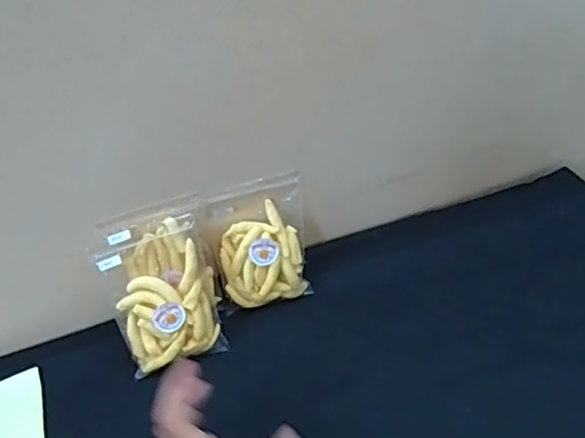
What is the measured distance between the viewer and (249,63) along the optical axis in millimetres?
425

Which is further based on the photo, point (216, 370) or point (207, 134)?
point (216, 370)

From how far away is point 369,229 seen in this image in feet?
2.04

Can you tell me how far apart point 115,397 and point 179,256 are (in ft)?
0.47

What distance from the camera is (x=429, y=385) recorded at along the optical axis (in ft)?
1.61

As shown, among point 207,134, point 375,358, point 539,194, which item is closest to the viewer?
point 207,134

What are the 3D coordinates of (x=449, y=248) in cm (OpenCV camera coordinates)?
(16.6, 2.9, 57.9)

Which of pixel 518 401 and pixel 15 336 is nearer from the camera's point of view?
pixel 518 401

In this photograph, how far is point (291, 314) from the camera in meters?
0.56

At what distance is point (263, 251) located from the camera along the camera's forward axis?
531 millimetres

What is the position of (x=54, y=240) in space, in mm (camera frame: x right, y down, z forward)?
(-246, 21, 534)

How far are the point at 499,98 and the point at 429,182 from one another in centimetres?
11.8

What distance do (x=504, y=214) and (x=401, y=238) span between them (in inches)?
5.09

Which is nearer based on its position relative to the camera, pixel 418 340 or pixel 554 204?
pixel 418 340

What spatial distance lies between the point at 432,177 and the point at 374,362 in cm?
21.9

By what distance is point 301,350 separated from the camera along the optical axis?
0.53 meters

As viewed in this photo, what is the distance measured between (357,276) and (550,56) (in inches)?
12.43

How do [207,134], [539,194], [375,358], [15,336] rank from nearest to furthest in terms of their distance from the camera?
[207,134] → [375,358] → [15,336] → [539,194]

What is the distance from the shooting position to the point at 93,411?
498 mm

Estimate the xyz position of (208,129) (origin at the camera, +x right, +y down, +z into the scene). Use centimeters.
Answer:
(-7.5, -8.1, 46.2)

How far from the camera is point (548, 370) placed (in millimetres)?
492

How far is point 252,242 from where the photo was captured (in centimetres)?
52.6

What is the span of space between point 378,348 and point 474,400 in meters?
0.09
